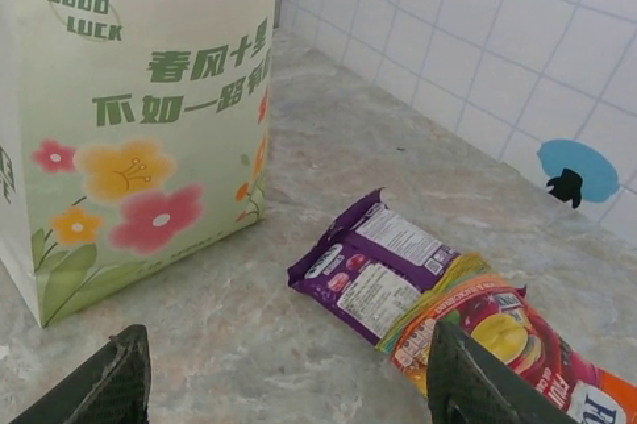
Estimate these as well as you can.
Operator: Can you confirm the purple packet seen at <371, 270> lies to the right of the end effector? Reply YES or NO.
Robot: YES.
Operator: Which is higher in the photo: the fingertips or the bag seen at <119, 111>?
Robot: The bag seen at <119, 111>.
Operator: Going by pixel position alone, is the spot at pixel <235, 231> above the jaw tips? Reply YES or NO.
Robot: YES.
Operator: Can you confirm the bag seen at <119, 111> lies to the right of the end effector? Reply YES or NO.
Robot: NO.
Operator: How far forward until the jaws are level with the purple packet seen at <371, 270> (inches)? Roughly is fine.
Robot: Approx. 10 in.
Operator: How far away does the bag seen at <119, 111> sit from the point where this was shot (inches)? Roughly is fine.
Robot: Approx. 11 in.
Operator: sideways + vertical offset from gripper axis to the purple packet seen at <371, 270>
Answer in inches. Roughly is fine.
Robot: Right by 3 in; down by 7 in.
